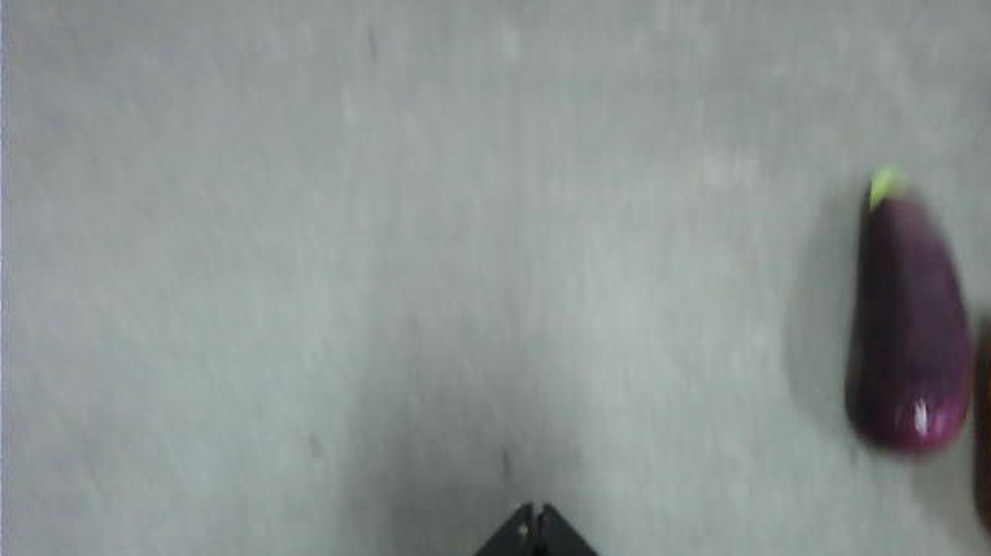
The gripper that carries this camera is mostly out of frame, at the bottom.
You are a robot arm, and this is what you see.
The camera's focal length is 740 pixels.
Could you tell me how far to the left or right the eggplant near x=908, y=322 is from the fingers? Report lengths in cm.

right by 16.4 centimetres

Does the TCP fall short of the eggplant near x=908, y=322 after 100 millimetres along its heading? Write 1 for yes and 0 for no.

1

